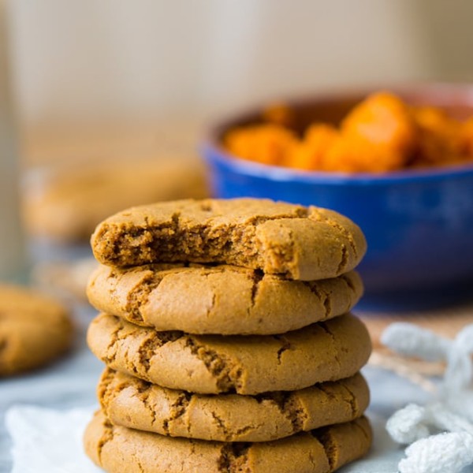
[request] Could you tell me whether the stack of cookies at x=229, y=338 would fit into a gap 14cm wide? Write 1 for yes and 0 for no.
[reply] 1
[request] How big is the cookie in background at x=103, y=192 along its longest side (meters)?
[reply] It's 0.080m long.
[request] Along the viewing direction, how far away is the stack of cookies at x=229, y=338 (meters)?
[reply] The camera is 0.286m from the stack of cookies at x=229, y=338.
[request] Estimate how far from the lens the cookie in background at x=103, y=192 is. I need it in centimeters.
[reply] 53.0cm or so.
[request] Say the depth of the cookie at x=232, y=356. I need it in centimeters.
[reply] 28.2cm.
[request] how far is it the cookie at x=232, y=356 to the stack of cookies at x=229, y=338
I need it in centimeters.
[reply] Roughly 0.6cm in a straight line.
